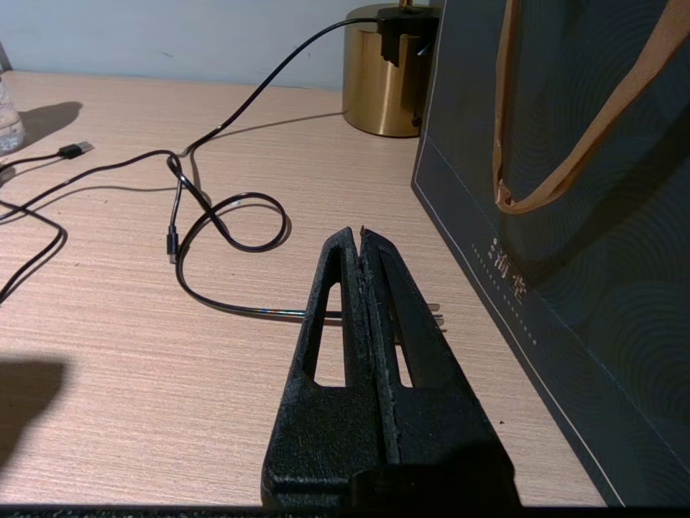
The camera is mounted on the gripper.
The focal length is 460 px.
* **nearer the camera, the point at (663, 93) or the point at (39, 429):** the point at (663, 93)
* **the point at (684, 122) range from camera:** 173 mm
* **depth reading for the point at (24, 250):** 356 mm
* **the point at (650, 219) distance from lens:** 195 mm
* **depth reading for the point at (390, 34):** 446 mm
